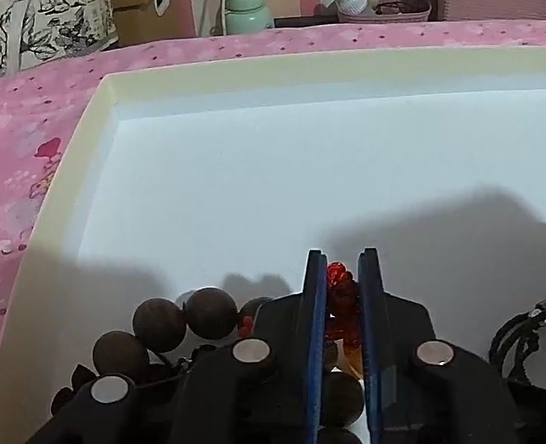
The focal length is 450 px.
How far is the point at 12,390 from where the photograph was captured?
0.136 metres

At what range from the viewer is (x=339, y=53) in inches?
9.82

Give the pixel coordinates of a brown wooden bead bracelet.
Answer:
(165,333)

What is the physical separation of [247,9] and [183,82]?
0.686 meters

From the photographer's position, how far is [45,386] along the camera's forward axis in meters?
0.156

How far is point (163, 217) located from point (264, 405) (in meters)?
0.153

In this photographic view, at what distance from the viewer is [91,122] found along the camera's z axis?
23.4 centimetres

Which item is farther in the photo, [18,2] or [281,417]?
[18,2]

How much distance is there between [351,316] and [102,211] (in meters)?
0.151

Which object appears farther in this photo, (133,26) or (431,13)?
(431,13)

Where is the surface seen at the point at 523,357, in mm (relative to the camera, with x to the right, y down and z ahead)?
(88, 53, 143)

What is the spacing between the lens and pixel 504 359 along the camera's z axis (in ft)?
0.480

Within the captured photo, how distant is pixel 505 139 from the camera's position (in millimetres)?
233

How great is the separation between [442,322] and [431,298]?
0.012m

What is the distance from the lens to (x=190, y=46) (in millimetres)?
328

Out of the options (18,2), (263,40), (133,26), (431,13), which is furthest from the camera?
(431,13)

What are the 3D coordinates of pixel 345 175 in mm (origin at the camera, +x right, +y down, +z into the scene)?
(37, -23, 226)

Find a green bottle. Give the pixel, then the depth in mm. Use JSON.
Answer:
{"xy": [245, 11], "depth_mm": 858}

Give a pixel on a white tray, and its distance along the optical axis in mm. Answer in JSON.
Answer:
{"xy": [105, 125], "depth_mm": 252}

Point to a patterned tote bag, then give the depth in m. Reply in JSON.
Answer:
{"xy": [32, 23], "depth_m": 0.513}

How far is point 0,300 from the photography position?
19.1 cm
